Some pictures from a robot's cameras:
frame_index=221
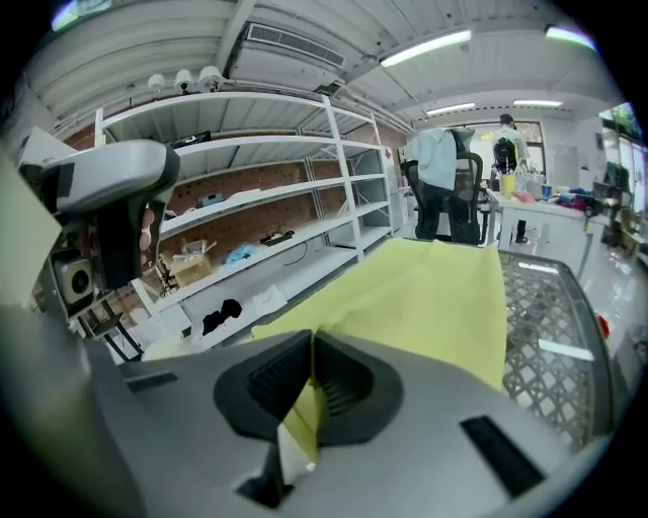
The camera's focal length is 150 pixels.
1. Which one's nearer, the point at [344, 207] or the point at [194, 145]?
The point at [194, 145]
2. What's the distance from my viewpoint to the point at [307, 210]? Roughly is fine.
About 2.0 m
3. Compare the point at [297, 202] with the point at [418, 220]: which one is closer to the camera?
The point at [418, 220]
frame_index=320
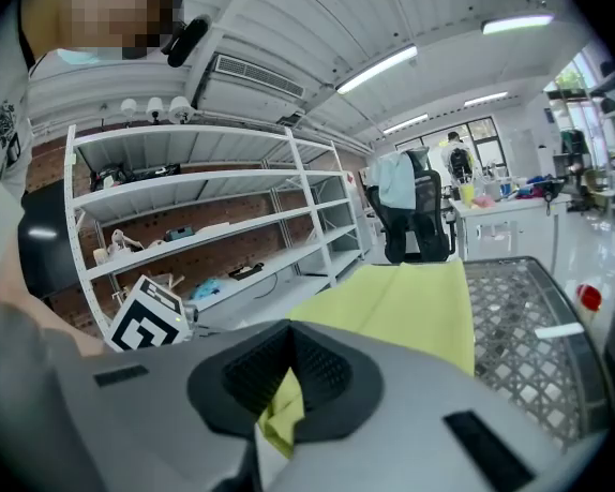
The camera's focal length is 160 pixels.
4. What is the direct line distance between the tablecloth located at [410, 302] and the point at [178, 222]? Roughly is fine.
About 1.8 m
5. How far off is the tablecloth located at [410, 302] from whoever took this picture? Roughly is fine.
About 0.4 m
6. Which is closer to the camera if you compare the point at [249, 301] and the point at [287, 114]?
The point at [249, 301]
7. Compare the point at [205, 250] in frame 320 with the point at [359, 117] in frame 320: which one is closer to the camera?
The point at [205, 250] in frame 320
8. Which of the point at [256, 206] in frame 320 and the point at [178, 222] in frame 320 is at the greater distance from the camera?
The point at [256, 206] in frame 320
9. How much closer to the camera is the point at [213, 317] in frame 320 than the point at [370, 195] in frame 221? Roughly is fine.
1.0 m
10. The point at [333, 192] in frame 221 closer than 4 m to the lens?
Yes
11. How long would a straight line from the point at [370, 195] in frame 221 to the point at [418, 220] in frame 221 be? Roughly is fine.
About 1.6 m
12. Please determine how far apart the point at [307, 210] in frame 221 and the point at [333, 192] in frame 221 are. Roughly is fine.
About 0.6 m
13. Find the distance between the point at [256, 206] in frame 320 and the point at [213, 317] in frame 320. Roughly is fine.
About 1.4 m
